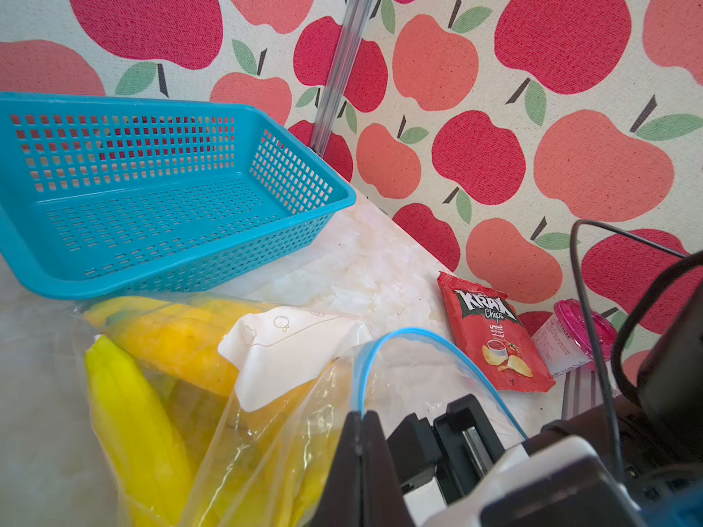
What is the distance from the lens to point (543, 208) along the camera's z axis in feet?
1.71

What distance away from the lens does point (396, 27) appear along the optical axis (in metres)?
0.59

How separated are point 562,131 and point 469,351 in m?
0.37

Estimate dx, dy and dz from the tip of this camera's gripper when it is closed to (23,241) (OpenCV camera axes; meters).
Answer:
(-0.228, -0.063, 0.115)

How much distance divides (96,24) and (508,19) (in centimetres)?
59.8

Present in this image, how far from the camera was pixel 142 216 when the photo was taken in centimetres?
39.7

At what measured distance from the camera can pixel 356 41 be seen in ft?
2.11

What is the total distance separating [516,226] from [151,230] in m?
0.60

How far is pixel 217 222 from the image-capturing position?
439 mm

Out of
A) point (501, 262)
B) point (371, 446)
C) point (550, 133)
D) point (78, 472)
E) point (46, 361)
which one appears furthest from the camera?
point (501, 262)

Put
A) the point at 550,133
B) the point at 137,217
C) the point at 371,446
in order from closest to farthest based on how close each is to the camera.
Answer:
the point at 371,446 < the point at 137,217 < the point at 550,133

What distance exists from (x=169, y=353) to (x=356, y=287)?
0.29 meters

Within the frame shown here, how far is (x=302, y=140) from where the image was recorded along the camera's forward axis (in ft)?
2.49

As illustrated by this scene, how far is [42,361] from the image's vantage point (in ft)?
0.85

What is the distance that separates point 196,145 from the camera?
45.8 cm

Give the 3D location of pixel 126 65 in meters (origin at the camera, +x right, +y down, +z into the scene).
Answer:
(-0.315, -0.262, 0.423)

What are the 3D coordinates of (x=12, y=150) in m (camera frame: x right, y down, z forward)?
(-0.348, -0.109, 0.315)

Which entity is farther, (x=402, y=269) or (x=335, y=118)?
(x=335, y=118)

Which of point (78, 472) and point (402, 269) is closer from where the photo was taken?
point (78, 472)

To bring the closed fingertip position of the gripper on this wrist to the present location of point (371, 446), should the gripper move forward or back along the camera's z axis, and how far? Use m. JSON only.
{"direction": "back", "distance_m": 0.019}

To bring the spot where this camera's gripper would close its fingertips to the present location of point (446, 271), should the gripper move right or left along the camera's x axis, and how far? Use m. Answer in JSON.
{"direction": "right", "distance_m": 0.192}

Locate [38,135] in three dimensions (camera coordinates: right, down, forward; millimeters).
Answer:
(-333, -128, 325)

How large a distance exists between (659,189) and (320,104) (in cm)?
67.1

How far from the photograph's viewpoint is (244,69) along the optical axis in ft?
1.78

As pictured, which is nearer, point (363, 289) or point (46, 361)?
point (46, 361)

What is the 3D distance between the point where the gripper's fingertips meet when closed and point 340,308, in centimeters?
32.8

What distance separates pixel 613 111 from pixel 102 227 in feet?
2.35
